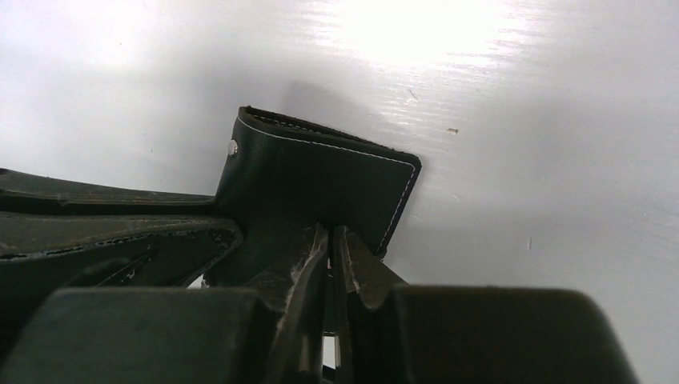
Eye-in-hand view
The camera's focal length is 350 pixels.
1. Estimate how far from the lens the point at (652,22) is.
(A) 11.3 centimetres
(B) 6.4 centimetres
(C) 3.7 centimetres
(A) 11.3 centimetres
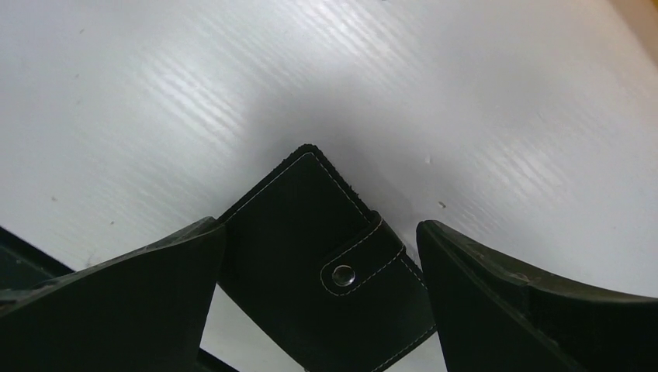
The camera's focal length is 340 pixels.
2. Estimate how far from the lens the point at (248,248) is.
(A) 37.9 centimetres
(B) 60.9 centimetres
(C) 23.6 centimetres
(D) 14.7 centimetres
(D) 14.7 centimetres
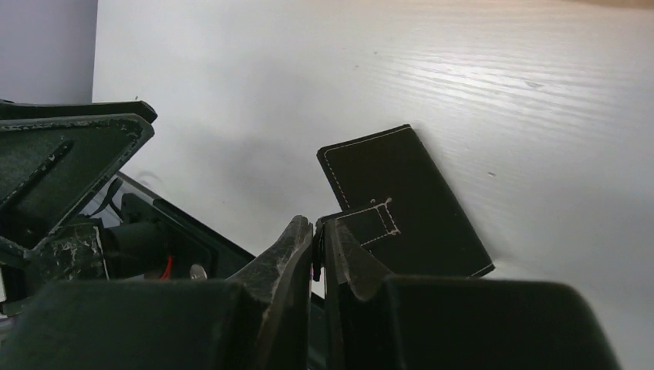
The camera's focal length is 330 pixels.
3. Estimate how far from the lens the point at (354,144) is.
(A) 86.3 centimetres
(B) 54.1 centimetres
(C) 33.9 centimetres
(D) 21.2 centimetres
(D) 21.2 centimetres
